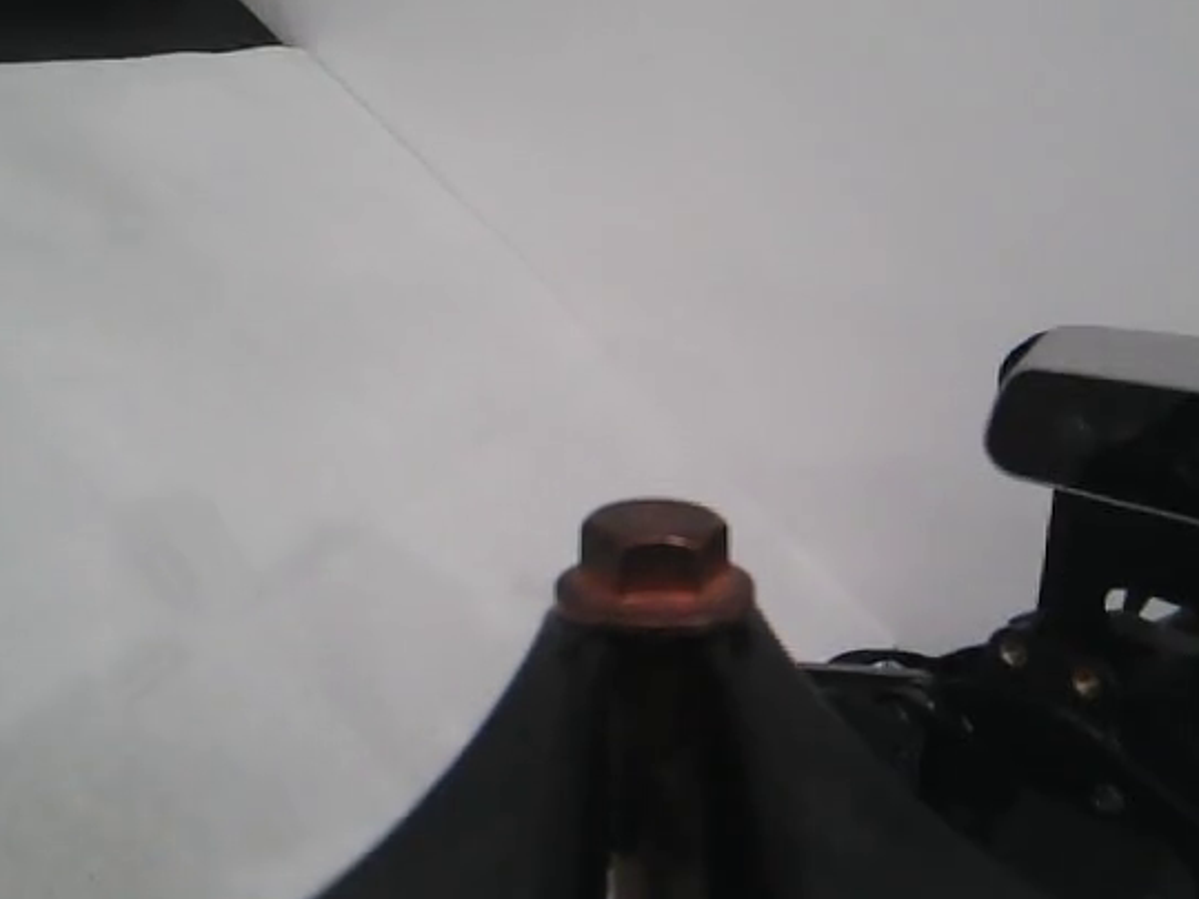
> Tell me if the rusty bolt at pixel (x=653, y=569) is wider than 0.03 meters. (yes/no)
No.
